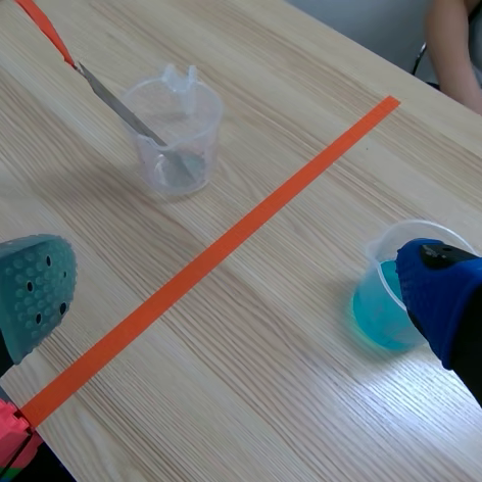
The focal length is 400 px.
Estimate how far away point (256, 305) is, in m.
0.372
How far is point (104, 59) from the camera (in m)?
0.522
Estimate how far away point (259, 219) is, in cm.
42.2
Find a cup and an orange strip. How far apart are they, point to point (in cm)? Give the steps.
Cup: at (180, 107), depth ≈ 43.4 cm
Orange strip: at (109, 346), depth ≈ 33.9 cm
Offset across the image ≈ 23.9 cm
Depth offset = 43.4 - 33.9 = 9.5 cm
Distance = √(offset across the image² + depth offset²) = √(23.9² + 9.5²) = 25.7 cm
